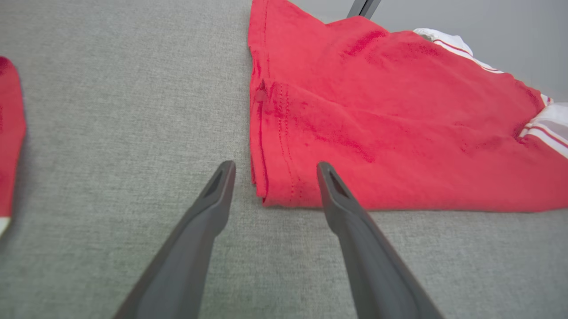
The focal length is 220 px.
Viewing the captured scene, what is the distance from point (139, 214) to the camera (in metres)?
0.109

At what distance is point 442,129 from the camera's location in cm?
18.9

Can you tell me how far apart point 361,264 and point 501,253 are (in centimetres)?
16.5

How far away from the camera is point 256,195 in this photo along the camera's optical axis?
0.396 ft

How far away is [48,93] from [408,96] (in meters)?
0.286

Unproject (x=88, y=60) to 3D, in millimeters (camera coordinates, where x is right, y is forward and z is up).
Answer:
(-141, 152, 68)

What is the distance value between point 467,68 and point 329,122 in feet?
0.810

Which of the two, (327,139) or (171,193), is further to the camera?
(327,139)

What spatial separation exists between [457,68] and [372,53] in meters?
0.126

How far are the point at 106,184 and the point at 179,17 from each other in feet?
0.575

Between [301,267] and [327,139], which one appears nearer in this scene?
[301,267]

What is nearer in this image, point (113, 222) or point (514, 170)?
point (113, 222)

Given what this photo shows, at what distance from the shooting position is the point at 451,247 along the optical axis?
0.140m

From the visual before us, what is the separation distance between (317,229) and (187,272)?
0.266 feet

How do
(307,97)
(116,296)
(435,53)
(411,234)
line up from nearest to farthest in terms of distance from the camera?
(116,296) < (411,234) < (307,97) < (435,53)

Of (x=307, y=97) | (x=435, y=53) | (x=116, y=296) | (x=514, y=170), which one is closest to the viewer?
(x=116, y=296)

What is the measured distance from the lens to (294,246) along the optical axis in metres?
0.118

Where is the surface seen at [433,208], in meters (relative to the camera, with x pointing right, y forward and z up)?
(0.106, 0.149, -0.038)

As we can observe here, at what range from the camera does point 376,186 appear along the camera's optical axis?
144mm

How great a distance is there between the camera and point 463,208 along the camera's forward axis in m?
0.155

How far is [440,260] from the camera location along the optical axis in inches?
5.28

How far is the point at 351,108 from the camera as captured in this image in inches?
7.09

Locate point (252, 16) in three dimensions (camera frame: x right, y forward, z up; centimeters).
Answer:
(-3.0, 21.7, 13.9)
